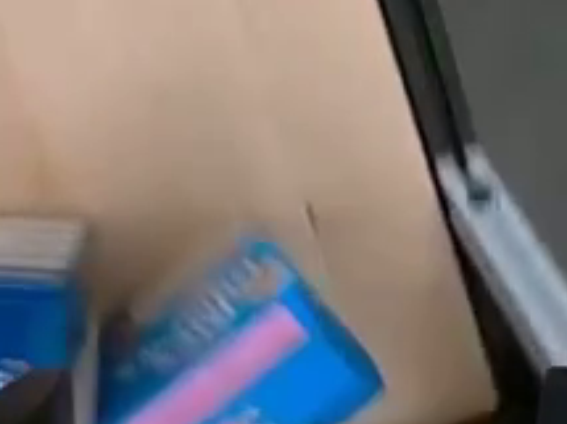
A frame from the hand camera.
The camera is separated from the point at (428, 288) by 36 cm.
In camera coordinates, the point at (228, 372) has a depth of 22 cm.
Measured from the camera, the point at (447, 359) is 36 cm away.
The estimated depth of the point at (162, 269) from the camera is 34 cm.
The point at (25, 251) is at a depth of 25 cm.
